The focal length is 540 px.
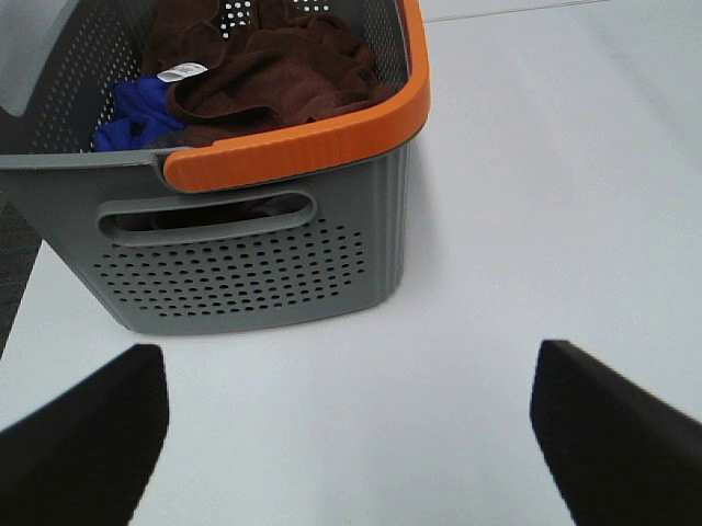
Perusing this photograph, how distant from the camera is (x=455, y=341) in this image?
1.313ft

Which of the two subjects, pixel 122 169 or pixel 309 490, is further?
pixel 309 490

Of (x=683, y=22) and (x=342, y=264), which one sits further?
(x=683, y=22)

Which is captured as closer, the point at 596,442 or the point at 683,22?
the point at 596,442

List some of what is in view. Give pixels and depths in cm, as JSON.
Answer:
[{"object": "blue cloth", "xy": [128, 113], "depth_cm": 47.5}, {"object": "grey basket", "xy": [251, 275], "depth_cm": 35.7}, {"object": "towel", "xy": [273, 71], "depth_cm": 46.9}]

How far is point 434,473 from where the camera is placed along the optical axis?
0.342 m

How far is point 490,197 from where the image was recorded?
49.2 cm

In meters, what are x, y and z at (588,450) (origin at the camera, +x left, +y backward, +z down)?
(-0.043, -0.098, 0.038)

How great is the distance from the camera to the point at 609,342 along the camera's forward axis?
1.284ft

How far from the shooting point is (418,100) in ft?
0.954

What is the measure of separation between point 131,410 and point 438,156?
0.464 meters

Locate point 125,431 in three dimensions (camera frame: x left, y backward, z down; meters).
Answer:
(0.041, -0.100, 0.035)

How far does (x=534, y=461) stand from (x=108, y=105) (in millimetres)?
446

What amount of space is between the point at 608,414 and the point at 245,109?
1.204 feet

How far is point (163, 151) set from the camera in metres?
0.267

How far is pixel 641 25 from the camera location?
654 mm

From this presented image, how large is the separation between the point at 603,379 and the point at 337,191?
22.3 centimetres

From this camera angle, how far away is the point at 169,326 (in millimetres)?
404
